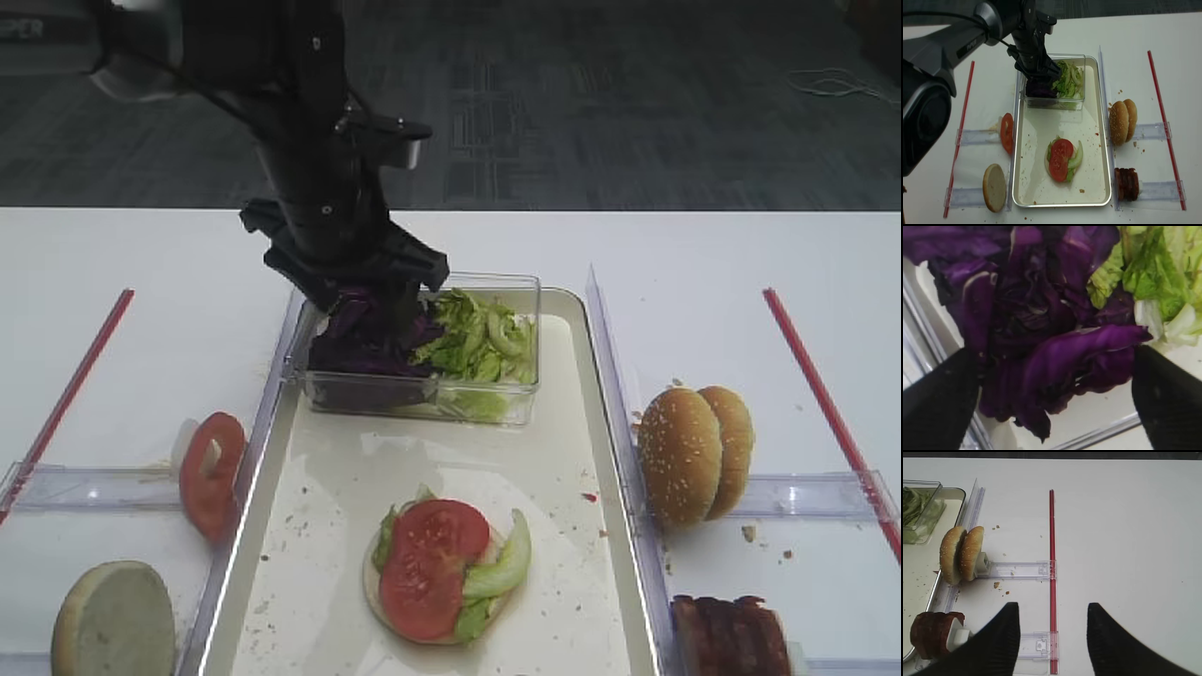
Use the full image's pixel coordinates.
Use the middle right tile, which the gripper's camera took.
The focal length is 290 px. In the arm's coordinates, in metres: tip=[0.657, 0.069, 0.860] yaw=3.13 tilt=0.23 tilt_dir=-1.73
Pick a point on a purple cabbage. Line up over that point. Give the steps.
Purple cabbage: pixel (1040, 307)
Spot straight below the gripper: (1052, 340)
Offset right in the image ≈ -0.006 m
Offset up in the image ≈ 0.017 m
Image right, in the arm's axes = (cos(yaw), sin(yaw)) = (cos(3.13), sin(3.13)) = (-1.000, 0.012)
Image up, in the arm's axes = (-sin(yaw), cos(yaw)) = (-0.012, -1.000)
Move = offset right × image right + offset up × image up = -0.006 × (-1.000, 0.012) + 0.017 × (-0.012, -1.000) = (0.006, -0.017) m
New position = tip + move = (0.657, 0.069) + (0.006, -0.017) = (0.663, 0.052) m
Distance to move = √(0.006² + (-0.017)²) = 0.018 m
Lined up to begin with (within 0.02 m)? 0.018 < 0.02, so yes
